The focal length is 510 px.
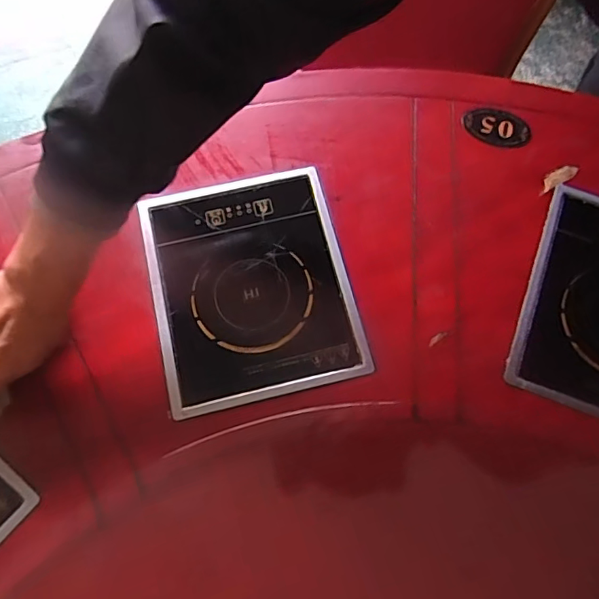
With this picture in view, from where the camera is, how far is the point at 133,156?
1.194ft

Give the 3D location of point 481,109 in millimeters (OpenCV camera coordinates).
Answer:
(213, -224, 602)

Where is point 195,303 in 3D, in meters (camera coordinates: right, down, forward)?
(-0.105, 0.004, 0.520)

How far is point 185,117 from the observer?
1.158ft

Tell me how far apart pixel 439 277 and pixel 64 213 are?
0.356 m

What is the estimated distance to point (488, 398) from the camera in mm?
492

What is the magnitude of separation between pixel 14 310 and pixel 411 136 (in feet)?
1.467

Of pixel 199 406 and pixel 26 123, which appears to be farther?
pixel 26 123

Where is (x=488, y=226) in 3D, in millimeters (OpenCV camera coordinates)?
(205, -79, 555)

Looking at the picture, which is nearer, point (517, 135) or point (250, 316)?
point (250, 316)

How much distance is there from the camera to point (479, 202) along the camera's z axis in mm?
564

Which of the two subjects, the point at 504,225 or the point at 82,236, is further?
the point at 504,225

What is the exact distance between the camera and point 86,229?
0.396 meters

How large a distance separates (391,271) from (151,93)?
0.981ft

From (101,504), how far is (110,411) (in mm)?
81

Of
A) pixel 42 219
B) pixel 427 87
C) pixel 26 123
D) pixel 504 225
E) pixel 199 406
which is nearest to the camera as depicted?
pixel 42 219

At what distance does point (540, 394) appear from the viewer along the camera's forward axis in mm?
499

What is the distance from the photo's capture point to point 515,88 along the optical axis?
612 millimetres

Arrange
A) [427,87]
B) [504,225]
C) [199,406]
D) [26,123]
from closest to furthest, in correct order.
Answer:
[199,406] → [504,225] → [427,87] → [26,123]

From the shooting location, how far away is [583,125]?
60.4 cm

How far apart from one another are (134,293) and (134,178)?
0.574 feet

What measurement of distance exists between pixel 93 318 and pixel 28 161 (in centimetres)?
21.1

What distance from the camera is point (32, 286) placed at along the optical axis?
1.333ft
